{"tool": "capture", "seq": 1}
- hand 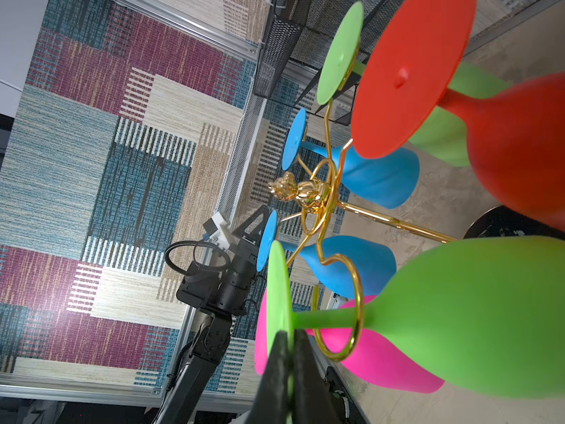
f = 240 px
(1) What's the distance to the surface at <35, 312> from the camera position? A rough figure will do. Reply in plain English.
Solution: The depth is 68 cm.
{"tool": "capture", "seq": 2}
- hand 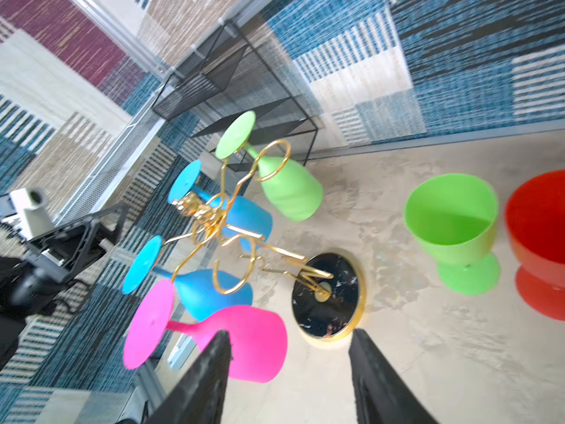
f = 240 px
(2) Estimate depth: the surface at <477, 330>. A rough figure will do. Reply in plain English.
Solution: Approximately 31 cm.
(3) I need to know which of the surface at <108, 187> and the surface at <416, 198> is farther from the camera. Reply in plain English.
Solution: The surface at <108, 187> is deeper.
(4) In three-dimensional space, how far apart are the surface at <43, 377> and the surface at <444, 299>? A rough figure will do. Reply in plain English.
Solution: It's about 93 cm.
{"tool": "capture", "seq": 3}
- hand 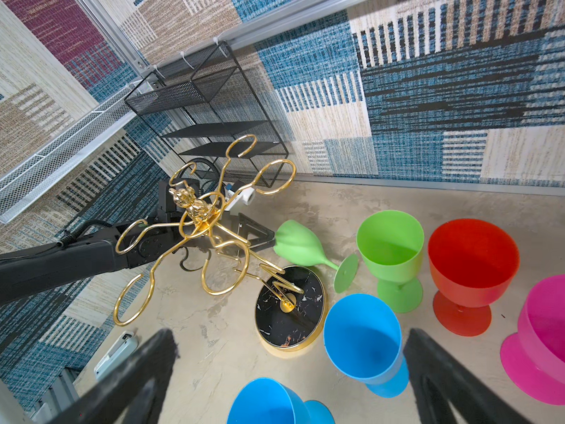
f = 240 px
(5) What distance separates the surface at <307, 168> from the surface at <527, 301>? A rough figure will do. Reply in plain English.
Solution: About 58 cm, straight-line.
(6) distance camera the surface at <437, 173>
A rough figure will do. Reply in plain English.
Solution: The surface at <437, 173> sits about 53 cm away.
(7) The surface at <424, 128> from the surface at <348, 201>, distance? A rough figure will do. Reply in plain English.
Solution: The distance is about 22 cm.
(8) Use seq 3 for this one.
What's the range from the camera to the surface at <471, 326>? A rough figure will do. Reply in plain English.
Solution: I'd estimate 35 cm.
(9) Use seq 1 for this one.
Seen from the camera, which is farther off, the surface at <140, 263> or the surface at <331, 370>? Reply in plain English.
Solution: Farther: the surface at <140, 263>
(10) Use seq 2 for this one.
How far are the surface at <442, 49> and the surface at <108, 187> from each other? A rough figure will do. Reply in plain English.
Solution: I get 78 cm.
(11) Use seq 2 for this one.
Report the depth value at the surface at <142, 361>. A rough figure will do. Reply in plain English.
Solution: Estimated at 21 cm.
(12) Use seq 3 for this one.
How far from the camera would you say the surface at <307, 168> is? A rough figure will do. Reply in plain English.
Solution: Maybe 74 cm.
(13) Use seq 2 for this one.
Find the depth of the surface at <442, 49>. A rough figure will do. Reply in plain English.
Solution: The depth is 38 cm.
